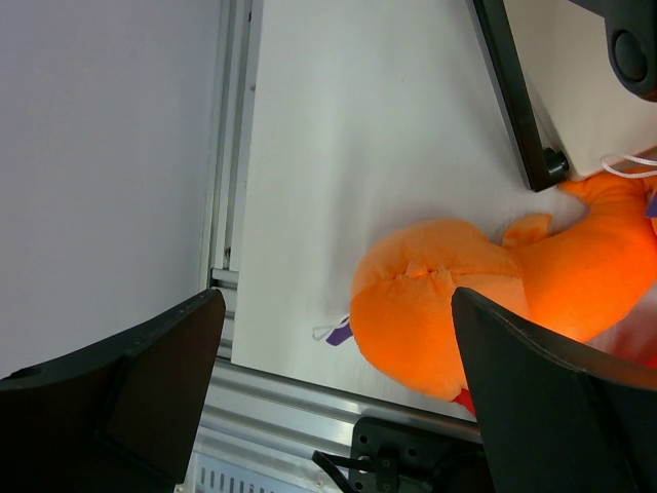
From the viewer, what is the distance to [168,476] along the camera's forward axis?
10.3cm

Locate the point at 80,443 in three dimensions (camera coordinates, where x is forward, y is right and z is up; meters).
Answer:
(0.069, -0.044, -0.034)

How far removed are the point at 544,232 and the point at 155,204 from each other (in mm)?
335

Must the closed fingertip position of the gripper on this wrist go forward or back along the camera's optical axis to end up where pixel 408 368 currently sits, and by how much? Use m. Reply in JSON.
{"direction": "forward", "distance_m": 0.088}

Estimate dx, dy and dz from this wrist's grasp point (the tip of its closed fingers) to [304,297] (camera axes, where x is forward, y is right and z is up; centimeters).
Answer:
(20.7, -2.7, -2.5)

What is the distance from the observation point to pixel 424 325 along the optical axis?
223mm

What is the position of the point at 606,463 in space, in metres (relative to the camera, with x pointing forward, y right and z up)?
(0.065, 0.045, -0.036)

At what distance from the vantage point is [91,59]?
1.000 ft

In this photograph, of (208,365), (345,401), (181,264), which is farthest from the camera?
(181,264)

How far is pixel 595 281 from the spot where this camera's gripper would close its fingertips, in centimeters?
16.4

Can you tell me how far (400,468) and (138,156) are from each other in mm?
349

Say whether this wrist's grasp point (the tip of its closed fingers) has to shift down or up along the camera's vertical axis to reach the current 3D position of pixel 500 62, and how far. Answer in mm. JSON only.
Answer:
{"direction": "up", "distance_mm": 126}

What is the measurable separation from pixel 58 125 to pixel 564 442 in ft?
1.139

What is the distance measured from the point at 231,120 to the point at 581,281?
1.110 ft

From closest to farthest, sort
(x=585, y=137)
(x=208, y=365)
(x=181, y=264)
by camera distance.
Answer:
(x=208, y=365), (x=585, y=137), (x=181, y=264)

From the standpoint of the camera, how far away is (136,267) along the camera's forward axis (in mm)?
370

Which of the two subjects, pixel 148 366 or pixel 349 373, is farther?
pixel 349 373

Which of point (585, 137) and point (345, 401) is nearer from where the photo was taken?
point (585, 137)

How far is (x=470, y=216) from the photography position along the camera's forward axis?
30.7 centimetres

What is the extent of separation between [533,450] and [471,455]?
0.246m

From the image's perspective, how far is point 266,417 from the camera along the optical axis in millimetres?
371

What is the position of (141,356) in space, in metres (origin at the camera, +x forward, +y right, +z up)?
(0.089, -0.043, -0.024)

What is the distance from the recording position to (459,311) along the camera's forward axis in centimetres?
14.1

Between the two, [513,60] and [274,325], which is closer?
[513,60]

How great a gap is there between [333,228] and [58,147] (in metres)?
0.216

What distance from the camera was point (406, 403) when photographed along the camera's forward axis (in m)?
0.327

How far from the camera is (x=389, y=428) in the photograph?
325 millimetres
